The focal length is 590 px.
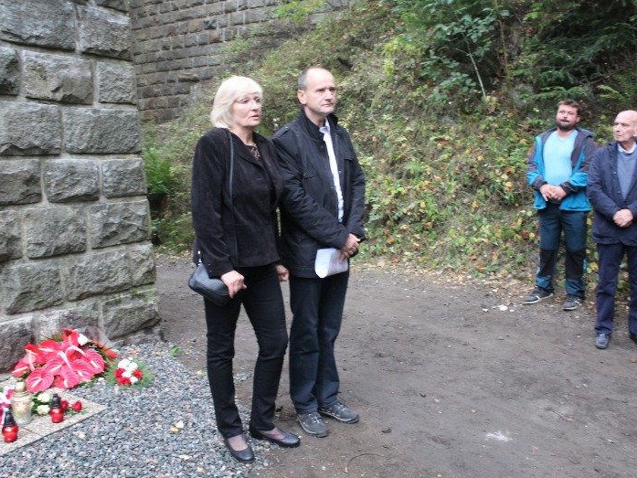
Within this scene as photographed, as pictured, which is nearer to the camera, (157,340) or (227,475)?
(227,475)

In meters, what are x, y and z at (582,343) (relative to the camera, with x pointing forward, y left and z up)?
(5.11, -2.24, -0.88)

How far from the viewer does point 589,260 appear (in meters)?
6.53

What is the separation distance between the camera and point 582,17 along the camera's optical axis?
25.5 ft

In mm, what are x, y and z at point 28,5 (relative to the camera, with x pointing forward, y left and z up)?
(4010, 1989, 1600)

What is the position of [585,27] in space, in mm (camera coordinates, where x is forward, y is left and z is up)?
(7940, -3548, 2809)

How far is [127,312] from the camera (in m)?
4.70

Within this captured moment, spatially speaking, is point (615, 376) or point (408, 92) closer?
point (615, 376)

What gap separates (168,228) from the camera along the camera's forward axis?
34.1 ft

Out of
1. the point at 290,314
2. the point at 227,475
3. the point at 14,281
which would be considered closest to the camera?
the point at 227,475

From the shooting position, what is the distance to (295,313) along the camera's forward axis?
137 inches

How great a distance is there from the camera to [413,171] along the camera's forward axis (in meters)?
8.44

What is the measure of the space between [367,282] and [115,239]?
3418mm

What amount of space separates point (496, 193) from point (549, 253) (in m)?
1.83

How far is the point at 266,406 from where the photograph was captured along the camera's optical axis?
3.32 m

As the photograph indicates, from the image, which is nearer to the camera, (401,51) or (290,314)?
(290,314)

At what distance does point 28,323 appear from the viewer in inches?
159

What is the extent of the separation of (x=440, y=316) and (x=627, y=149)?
223 centimetres

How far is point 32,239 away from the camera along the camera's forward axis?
4055 mm

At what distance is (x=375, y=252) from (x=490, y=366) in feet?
12.0

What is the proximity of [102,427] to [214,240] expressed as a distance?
1.30 meters

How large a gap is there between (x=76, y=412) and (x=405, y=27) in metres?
8.85

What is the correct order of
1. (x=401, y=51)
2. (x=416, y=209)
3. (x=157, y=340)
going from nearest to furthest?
(x=157, y=340) → (x=416, y=209) → (x=401, y=51)
